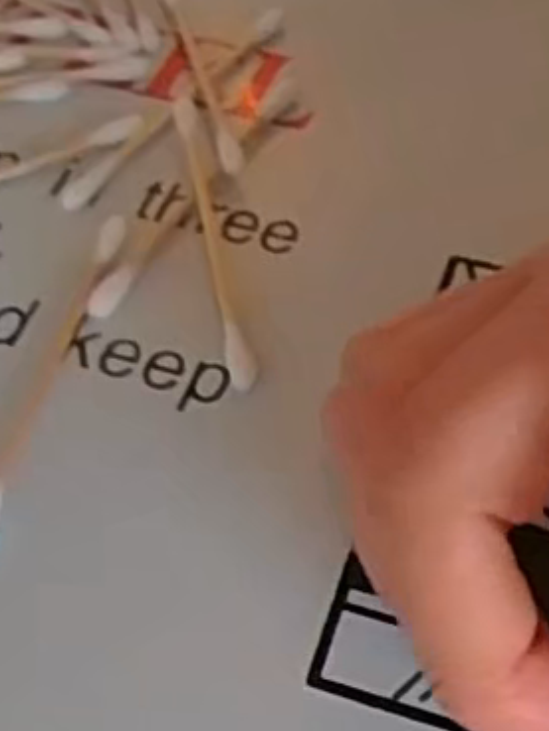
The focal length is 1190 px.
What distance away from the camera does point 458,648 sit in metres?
0.144

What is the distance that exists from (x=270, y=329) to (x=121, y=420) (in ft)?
0.103

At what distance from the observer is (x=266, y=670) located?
175mm

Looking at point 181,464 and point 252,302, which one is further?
point 252,302

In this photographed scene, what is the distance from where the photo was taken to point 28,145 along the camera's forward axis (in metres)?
0.248

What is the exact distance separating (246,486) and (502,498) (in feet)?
0.192

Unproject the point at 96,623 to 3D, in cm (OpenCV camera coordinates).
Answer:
(-2.7, 3.9, 18.0)

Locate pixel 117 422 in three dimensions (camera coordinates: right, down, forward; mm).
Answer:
(-26, 10, 204)

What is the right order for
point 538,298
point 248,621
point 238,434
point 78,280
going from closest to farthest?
1. point 538,298
2. point 248,621
3. point 238,434
4. point 78,280

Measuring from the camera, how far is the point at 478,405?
146 millimetres

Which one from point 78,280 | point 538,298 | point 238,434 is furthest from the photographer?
point 78,280

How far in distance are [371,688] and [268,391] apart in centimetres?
5.6

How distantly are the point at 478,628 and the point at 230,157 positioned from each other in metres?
0.121

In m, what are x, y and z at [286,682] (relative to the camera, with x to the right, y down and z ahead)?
(0.002, 0.047, 0.174)

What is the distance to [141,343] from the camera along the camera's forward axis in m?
0.214

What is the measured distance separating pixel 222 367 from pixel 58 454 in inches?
1.27

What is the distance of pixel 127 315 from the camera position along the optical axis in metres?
0.217

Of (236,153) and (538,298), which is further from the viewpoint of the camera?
(236,153)

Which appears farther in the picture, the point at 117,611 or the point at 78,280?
the point at 78,280

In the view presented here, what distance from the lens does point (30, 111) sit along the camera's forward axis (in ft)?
0.833

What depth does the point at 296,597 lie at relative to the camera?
0.180 meters

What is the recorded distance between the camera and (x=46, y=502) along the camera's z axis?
192mm

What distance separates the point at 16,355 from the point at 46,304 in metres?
0.012
